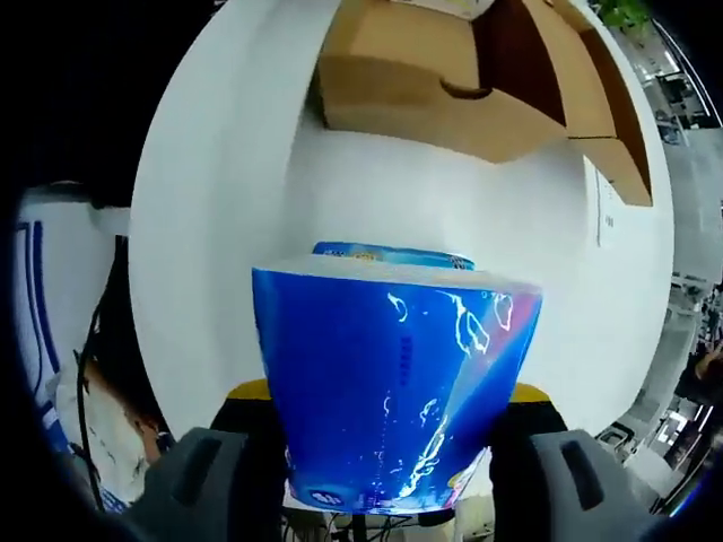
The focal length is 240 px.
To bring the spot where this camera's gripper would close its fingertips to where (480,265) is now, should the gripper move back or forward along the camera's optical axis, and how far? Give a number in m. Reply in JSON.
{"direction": "forward", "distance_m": 0.063}

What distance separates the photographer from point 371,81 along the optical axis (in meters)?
0.098

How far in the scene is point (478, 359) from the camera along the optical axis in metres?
0.063

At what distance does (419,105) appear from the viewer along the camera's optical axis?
4.54 inches

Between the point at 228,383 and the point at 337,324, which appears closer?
the point at 337,324

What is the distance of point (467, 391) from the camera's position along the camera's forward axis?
0.063 m

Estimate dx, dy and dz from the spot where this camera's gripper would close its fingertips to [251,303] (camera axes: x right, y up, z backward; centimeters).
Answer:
(-11.6, 3.2, -5.0)

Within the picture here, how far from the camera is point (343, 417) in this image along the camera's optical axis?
62mm

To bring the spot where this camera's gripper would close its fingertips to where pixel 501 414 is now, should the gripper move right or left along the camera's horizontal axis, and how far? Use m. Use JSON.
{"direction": "right", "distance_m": 0.034}

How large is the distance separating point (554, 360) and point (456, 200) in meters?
0.229

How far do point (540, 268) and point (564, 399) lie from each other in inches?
9.02

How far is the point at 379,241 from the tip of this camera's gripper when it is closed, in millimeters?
98

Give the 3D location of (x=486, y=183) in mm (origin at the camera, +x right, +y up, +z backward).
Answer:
(95, 81, -182)

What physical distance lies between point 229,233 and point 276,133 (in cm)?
9.2

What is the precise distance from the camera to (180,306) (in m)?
0.171

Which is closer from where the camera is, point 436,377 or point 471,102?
point 436,377

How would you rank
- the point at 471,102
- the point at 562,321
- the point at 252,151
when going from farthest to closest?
1. the point at 562,321
2. the point at 252,151
3. the point at 471,102

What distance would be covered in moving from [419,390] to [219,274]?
0.187 m

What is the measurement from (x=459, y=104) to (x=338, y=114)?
8.4 cm

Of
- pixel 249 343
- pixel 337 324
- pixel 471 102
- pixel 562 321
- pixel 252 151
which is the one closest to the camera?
pixel 337 324

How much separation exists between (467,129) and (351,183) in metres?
0.095

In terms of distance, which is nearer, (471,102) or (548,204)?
(471,102)

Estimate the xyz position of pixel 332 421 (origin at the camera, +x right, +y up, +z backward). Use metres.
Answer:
(-0.014, -0.045, -0.062)

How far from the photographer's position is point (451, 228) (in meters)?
0.184

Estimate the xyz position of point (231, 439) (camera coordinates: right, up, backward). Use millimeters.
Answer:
(-45, -50, -49)

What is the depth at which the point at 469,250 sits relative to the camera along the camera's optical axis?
0.188 meters

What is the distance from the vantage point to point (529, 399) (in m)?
0.075
